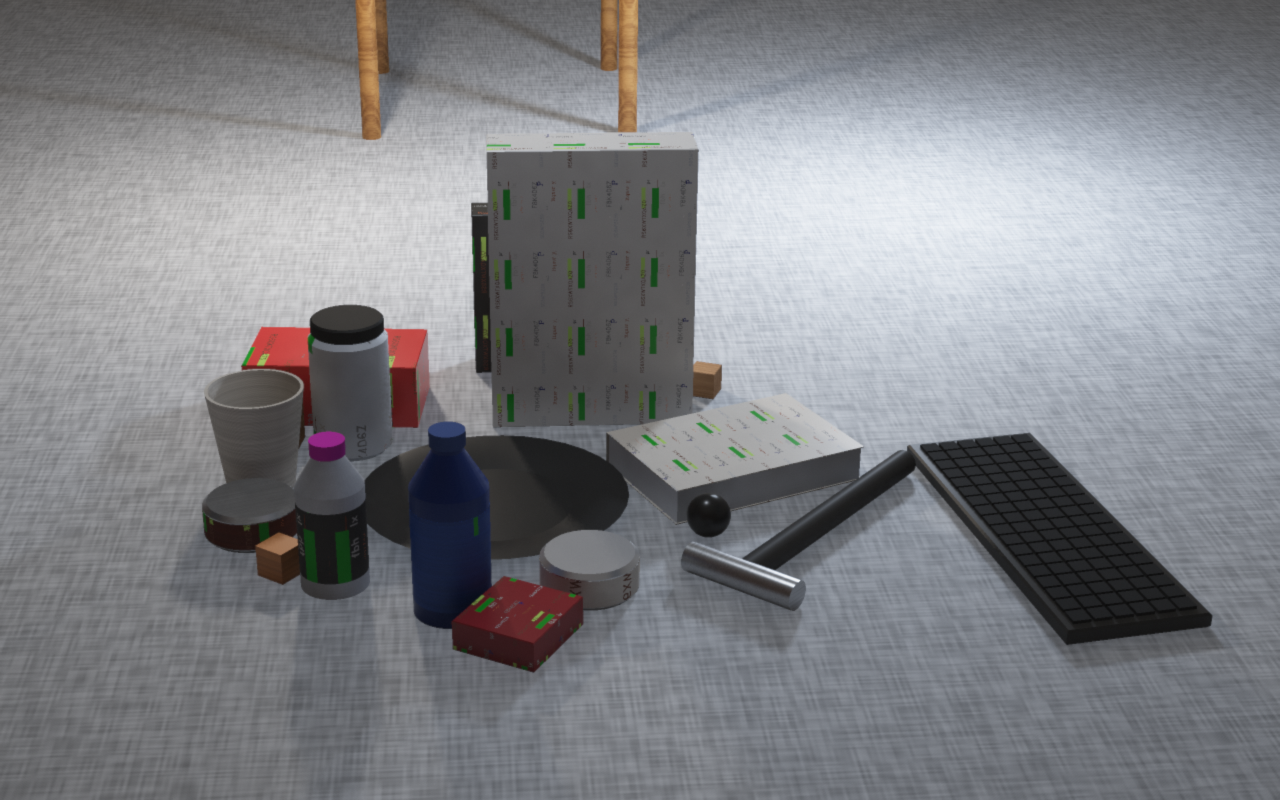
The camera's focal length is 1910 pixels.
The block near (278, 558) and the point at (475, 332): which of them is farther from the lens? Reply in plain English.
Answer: Comparing the block near (278, 558) with the point at (475, 332), the object at greater depth is the point at (475, 332).
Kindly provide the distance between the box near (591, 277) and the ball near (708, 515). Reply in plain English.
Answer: The segment joining the box near (591, 277) and the ball near (708, 515) has a length of 0.30 meters.
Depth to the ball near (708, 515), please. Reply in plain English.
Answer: The ball near (708, 515) is at a depth of 1.69 meters.
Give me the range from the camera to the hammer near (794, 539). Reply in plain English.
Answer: From the look of it, the hammer near (794, 539) is 1.66 meters from the camera.
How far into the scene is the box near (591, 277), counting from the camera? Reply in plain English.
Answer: The photo places the box near (591, 277) at a depth of 1.86 meters.
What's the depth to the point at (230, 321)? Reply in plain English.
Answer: The camera's distance to the point at (230, 321) comes out to 2.16 meters.
